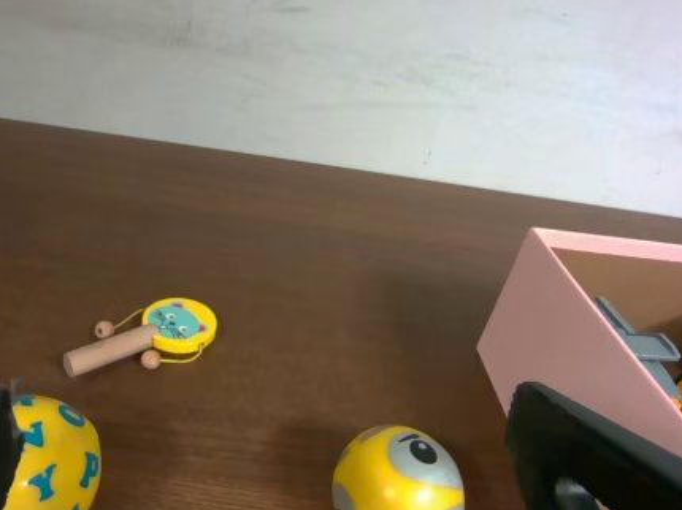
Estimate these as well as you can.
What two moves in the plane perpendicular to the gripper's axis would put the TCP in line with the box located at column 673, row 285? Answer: 265 mm right, 107 mm down
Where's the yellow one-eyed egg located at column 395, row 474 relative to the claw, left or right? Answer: right
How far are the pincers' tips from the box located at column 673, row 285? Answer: 357 mm
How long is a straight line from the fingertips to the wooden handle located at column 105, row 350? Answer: 236 mm
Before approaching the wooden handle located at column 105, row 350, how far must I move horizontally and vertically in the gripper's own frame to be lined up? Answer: 97 mm left, 127 mm down
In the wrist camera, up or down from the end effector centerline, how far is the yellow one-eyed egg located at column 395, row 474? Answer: 115 mm down
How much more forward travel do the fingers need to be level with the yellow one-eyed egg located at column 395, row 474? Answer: 78 mm
